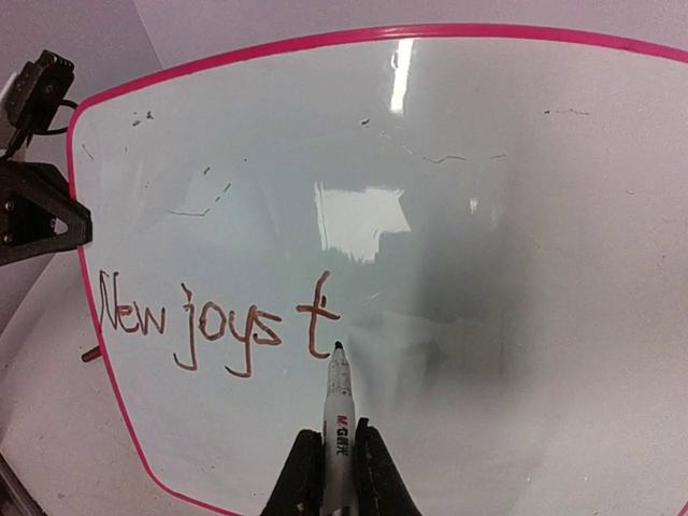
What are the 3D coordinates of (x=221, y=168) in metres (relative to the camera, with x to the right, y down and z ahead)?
(-0.052, -0.042, 0.161)

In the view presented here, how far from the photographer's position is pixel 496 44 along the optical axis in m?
0.117

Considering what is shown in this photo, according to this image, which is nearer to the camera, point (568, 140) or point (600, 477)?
point (568, 140)

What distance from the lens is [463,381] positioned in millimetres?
155

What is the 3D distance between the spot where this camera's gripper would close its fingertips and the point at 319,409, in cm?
8.9

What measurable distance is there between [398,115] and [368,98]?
1.4cm

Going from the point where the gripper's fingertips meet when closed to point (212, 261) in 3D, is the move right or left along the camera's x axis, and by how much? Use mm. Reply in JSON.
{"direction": "left", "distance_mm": 63}

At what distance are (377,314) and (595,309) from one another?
0.317 feet

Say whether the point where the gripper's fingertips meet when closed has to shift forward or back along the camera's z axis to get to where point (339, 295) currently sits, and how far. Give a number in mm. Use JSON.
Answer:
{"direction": "forward", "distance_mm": 67}

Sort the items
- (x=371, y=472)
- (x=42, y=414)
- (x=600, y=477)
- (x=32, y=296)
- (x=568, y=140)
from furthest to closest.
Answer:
(x=32, y=296)
(x=42, y=414)
(x=600, y=477)
(x=568, y=140)
(x=371, y=472)

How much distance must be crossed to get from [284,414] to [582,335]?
15.3 cm

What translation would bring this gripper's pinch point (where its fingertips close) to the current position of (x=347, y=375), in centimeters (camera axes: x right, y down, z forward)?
(0.2, -1.0, 3.6)

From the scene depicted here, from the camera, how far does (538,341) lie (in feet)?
0.464

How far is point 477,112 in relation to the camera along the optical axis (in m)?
0.127

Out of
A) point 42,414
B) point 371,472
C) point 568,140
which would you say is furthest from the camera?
point 42,414

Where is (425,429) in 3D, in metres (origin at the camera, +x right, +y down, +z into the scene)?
(0.044, 0.083, 0.166)

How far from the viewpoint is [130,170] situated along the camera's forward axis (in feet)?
0.574

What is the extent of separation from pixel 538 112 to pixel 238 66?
0.127 metres

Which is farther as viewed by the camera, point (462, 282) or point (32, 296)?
point (32, 296)

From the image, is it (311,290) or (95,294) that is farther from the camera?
(95,294)

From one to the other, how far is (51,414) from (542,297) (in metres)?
0.518

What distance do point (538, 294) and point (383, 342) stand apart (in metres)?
0.070

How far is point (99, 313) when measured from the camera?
0.209 m

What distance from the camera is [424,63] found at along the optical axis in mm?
127

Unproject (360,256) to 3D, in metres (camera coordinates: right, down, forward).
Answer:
(0.010, -0.002, 0.154)

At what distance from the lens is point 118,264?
19.3 centimetres

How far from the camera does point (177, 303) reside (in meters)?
0.187
